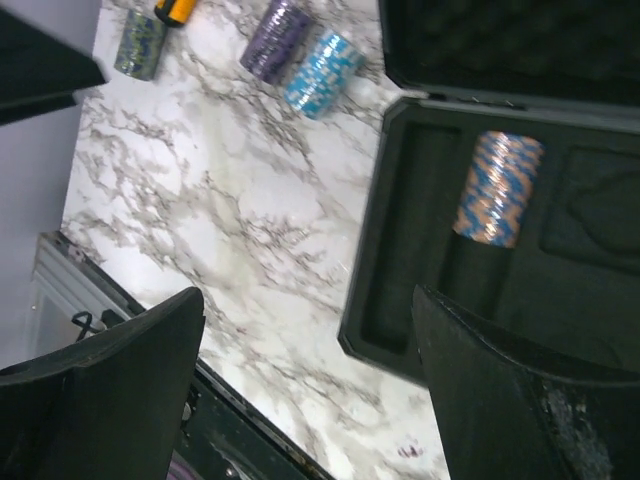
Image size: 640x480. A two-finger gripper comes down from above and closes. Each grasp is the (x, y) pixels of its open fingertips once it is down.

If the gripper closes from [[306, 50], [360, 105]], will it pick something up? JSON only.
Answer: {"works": true}

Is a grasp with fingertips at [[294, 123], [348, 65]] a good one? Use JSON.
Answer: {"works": false, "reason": "finger_hits_object"}

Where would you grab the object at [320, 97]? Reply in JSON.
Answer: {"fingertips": [[304, 53], [359, 108]]}

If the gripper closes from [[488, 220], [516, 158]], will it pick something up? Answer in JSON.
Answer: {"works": false, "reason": "too_narrow"}

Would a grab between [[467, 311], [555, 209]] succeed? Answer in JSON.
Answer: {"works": false, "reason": "slips"}

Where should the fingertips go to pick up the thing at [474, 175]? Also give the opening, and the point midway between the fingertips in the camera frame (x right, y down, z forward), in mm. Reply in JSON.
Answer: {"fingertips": [[455, 243], [543, 129]], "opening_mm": 88, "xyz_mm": [113, -34, 253]}

